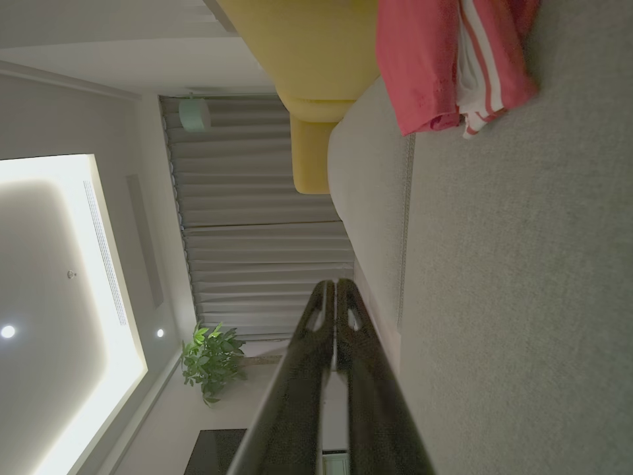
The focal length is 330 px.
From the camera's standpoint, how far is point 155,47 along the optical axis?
5.677 ft

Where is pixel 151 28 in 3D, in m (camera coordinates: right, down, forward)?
(-0.756, -0.963, 1.595)

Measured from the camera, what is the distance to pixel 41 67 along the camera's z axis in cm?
206.4

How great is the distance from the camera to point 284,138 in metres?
3.459

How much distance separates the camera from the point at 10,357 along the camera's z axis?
5.728 feet

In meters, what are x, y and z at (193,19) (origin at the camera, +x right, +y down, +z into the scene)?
(-0.560, -0.993, 1.580)

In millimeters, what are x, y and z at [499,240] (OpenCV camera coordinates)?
(112, 2, 194)

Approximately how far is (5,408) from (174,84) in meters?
2.401

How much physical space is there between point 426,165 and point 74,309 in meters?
2.672

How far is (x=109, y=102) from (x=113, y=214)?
962 millimetres

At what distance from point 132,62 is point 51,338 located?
175.7 centimetres

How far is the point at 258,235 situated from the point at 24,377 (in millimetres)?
2299

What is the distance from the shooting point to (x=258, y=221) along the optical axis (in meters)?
3.680

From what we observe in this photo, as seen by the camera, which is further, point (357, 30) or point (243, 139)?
point (243, 139)

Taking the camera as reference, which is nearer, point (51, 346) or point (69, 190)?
point (51, 346)

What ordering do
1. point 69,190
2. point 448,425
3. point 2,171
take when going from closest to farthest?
point 448,425
point 2,171
point 69,190

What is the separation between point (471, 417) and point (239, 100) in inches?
141.03

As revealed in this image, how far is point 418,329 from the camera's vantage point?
354mm

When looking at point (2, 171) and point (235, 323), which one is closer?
point (2, 171)

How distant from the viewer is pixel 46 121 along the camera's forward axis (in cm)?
229.5

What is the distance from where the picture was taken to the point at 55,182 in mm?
2205

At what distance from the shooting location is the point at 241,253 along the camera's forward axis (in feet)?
12.337

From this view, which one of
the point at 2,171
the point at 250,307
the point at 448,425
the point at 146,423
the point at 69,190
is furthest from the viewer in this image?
the point at 250,307
